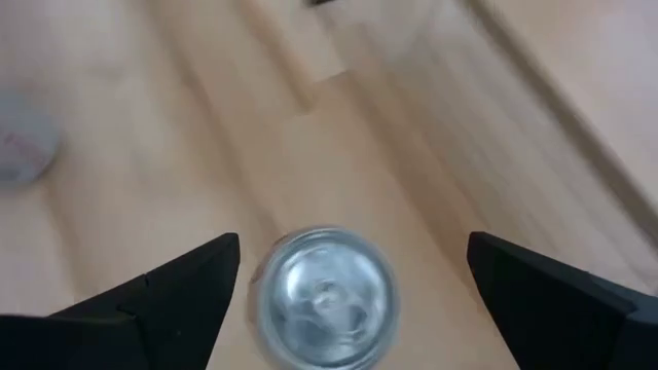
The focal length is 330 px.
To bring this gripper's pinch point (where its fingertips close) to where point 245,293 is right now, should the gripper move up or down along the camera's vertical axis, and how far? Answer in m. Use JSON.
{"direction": "down", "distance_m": 0.057}

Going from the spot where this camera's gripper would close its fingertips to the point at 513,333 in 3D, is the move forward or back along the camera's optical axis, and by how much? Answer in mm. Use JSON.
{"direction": "back", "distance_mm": 24}

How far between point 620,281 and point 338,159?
0.257m

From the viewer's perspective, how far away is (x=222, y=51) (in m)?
0.312

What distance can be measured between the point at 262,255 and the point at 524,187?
0.237 m

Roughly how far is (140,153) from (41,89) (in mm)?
104

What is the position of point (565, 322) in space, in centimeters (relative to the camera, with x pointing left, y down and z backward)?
(-5.0, 2.8, -6.9)

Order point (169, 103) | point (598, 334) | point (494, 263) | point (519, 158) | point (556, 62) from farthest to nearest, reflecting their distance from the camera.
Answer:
point (556, 62), point (519, 158), point (169, 103), point (494, 263), point (598, 334)

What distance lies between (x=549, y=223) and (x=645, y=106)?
198 mm

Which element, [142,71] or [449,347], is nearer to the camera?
[449,347]

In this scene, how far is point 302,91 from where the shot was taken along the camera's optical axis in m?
0.307

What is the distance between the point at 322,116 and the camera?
29.9 centimetres

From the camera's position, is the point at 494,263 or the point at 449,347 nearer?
the point at 494,263

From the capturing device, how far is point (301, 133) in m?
0.291

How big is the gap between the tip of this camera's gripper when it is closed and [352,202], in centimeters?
16.4

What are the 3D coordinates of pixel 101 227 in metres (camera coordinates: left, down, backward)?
(0.165, 0.029, -0.242)

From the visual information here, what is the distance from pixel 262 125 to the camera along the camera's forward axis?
0.946ft

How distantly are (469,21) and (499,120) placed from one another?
0.130m

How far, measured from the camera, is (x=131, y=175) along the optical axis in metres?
0.259

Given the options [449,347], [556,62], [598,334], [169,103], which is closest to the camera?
[598,334]

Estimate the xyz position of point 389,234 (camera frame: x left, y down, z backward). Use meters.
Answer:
(-0.050, 0.038, -0.267)

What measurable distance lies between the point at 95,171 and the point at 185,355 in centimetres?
24.0

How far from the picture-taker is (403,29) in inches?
13.83

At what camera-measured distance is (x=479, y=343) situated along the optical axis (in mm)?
244

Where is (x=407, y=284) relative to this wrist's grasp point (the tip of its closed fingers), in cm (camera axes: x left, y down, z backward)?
(-5.1, 5.5, -14.5)

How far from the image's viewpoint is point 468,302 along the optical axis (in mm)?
254

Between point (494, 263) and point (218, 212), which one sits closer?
point (494, 263)
